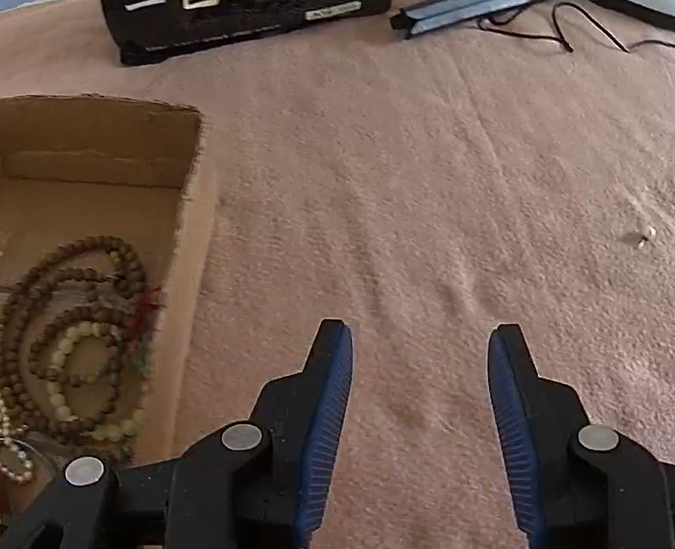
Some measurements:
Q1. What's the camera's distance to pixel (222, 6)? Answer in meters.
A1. 0.356 m

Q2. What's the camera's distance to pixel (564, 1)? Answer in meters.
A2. 0.444 m

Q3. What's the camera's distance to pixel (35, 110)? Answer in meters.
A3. 0.258 m

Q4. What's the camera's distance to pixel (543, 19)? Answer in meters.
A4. 0.420 m

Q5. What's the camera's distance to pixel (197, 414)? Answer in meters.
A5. 0.233 m

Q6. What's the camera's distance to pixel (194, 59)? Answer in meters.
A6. 0.374 m

